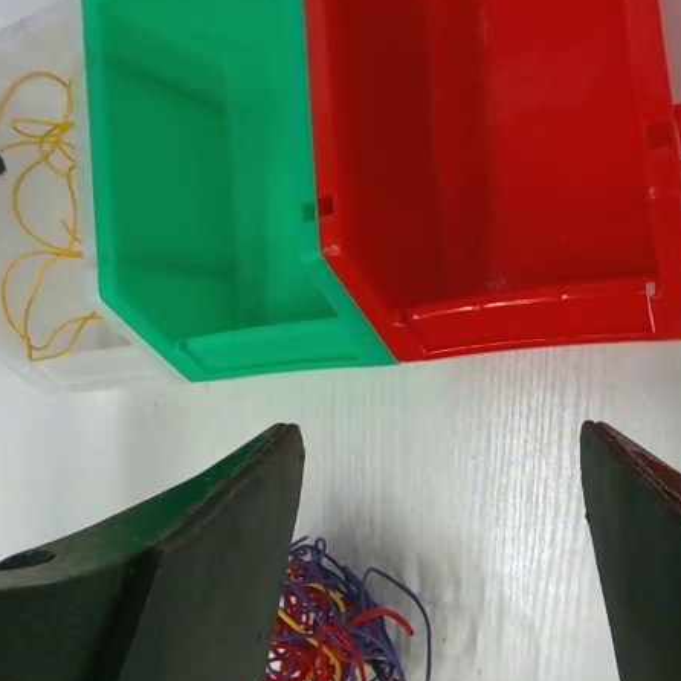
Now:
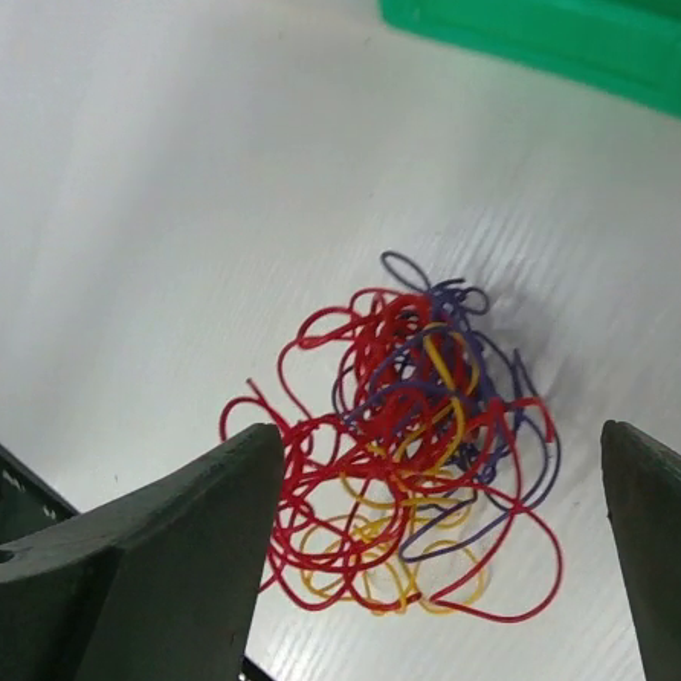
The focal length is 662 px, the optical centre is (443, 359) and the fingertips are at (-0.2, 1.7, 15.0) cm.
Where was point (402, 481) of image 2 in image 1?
out of view
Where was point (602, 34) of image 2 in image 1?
[302, 341]
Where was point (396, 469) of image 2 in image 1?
out of view
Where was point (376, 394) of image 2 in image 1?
[278, 653]
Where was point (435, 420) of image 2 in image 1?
[317, 662]
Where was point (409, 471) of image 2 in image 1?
out of view
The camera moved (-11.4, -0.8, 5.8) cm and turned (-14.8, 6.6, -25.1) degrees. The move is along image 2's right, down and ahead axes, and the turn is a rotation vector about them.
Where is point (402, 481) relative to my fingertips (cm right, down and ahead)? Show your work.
Same point in image 1: out of view, so can't triangulate
Estimated depth: about 23.7 cm
Right of the camera = (x - centre x) * depth / focal length = (402 - 443) * 23.7 / 662 = -1.5 cm
Down from the camera = (y - centre y) * depth / focal length = (481 - 359) * 23.7 / 662 = 4.4 cm
From the fingertips = (right, down, depth) - fingertips = (-1.5, 4.4, 23.7) - (-0.2, 1.7, 15.0) = (-1.3, 2.7, 8.7) cm
If I closed now, would that point be between the fingertips? no
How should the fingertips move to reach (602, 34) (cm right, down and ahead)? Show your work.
Same point in image 1: (302, 341)
Lens distortion: small
Without the rotation = (302, 341) rotated by (14.8, -6.6, 25.1) degrees = (274, 85)
Disparity in x = 274 - 602 = -328 px
Pixels from centre = 274 - 443 = -169 px
Depth = (focal length * move right - pixels from centre * move ahead) / disparity = (662 * (-11.4) - (-169) * 5.8) / (-328) = (-7546.8 - (-980.2)) / (-328) = -6566.6 / (-328) = 20.0 cm
Right of the camera = (x - centre x) * depth / focal length = (602 - 443) * 20.0 / 662 = 4.8 cm
Down from the camera = (y - centre y) * depth / focal length = (34 - 359) * 20.0 / 662 = -9.8 cm
From the fingertips = (right, down, depth) - fingertips = (4.8, -9.8, 20.0) - (-0.2, 1.7, 15.0) = (5.0, -11.5, 5.0) cm
If I closed now, would that point be between the fingertips? no
